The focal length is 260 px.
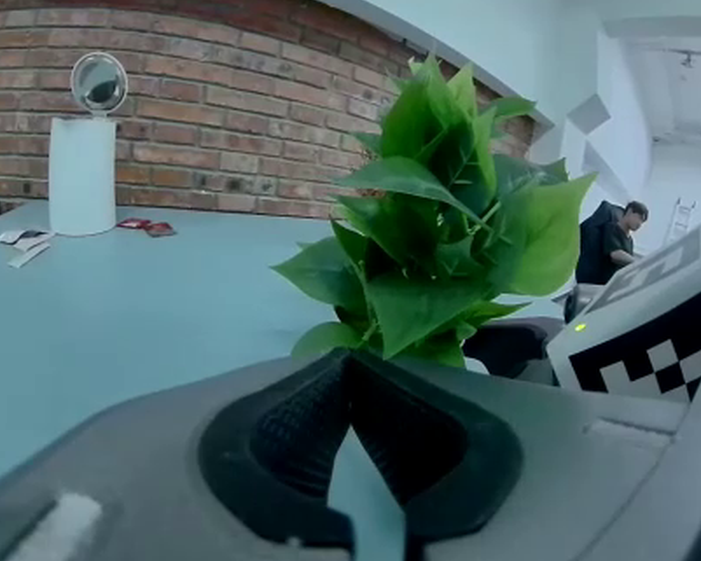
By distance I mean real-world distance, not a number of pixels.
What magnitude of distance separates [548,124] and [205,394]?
1.707 meters

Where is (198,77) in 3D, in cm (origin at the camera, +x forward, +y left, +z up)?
(48.1, 39.1, 49.6)

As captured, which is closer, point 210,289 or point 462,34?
point 210,289

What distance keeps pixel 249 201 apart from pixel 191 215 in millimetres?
171

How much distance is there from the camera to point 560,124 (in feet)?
3.359

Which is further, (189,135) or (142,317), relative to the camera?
(189,135)

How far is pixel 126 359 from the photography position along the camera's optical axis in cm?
20.2

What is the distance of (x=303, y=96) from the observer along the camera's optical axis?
0.623 meters

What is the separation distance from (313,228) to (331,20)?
631 mm

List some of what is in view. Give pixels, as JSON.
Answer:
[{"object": "plant", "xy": [448, 217]}]

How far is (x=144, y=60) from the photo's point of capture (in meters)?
0.397

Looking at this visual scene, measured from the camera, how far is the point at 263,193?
707 millimetres

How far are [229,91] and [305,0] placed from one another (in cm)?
35.3

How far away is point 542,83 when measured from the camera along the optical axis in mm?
877

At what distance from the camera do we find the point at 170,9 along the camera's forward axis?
1.159 ft

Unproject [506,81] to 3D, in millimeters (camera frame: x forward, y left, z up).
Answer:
(771, -637, 759)

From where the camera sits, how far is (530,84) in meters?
0.843

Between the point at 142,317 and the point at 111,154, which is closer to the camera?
the point at 142,317
